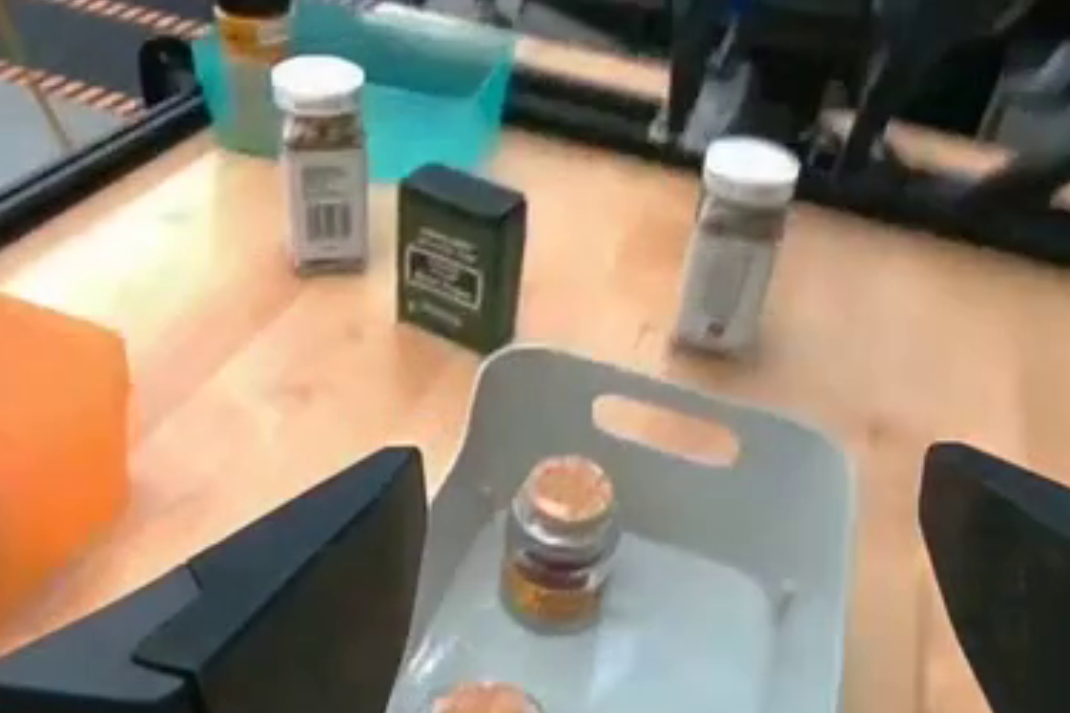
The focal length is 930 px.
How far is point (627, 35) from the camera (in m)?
2.778
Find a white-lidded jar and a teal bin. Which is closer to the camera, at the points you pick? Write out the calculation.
White-lidded jar: at (751, 167), depth ≈ 43.7 cm
Teal bin: at (433, 58), depth ≈ 66.0 cm
Depths: 43.7 < 66.0
Closer to the camera: white-lidded jar
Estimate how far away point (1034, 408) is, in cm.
49.2
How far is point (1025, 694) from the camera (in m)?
0.085
